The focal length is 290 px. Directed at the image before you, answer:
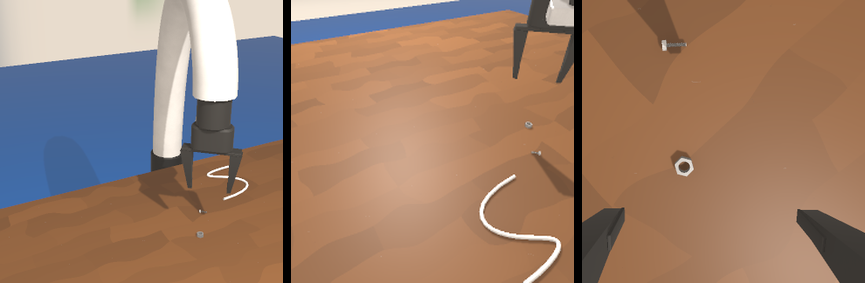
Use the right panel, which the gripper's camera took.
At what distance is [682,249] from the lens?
0.233 metres

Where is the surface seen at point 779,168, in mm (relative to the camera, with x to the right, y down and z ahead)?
(42, 21, 232)

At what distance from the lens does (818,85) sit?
0.226 metres

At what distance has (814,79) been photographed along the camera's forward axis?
0.224 metres

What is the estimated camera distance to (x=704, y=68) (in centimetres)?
21.2

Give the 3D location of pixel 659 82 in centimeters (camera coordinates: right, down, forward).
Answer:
(-4.7, -4.3, 20.9)

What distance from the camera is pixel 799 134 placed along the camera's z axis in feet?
0.754

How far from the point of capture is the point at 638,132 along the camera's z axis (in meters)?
0.213

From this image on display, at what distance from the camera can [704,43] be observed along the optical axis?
209 millimetres

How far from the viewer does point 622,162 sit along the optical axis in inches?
8.47

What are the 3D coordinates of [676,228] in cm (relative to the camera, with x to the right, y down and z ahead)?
(-3.8, 6.9, 22.9)

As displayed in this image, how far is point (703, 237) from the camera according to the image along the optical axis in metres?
0.234
